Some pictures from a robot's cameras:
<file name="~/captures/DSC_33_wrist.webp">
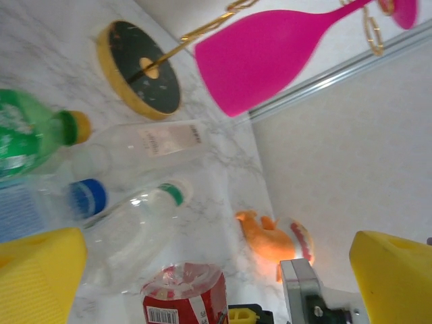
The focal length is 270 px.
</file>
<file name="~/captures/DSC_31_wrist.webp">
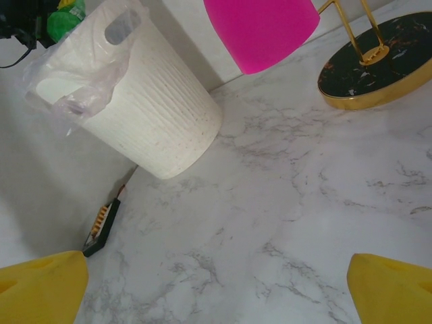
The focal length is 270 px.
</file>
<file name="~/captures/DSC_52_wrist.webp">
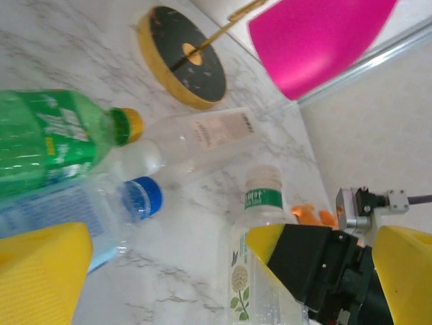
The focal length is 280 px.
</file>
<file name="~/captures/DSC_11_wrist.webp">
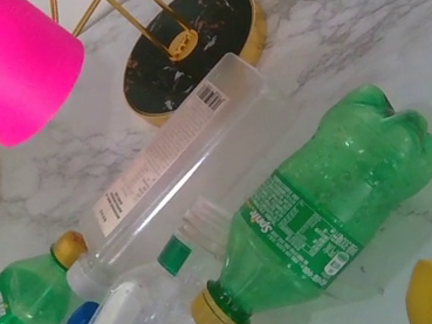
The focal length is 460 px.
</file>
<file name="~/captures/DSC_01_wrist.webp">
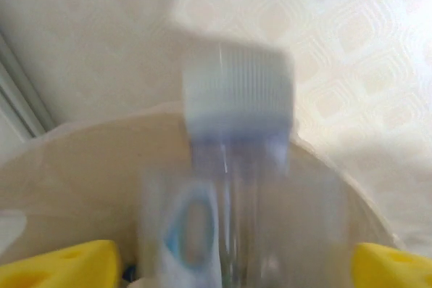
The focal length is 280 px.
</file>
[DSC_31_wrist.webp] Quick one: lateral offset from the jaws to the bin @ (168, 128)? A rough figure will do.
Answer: Left by 92mm.
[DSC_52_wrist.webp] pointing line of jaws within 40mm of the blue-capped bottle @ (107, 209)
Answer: Nope.
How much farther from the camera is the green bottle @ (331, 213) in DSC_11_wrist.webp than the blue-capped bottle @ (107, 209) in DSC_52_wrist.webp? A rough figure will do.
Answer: 54mm.
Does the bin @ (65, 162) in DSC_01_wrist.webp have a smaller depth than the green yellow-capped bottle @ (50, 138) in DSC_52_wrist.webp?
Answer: Nope.
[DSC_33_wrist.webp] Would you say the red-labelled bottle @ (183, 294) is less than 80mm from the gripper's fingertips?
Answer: Nope.
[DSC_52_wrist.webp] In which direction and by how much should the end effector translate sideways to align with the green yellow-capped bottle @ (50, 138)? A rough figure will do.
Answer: Left by 100mm.
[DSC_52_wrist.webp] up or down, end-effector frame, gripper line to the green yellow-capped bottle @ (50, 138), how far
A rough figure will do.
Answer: Up by 3mm.
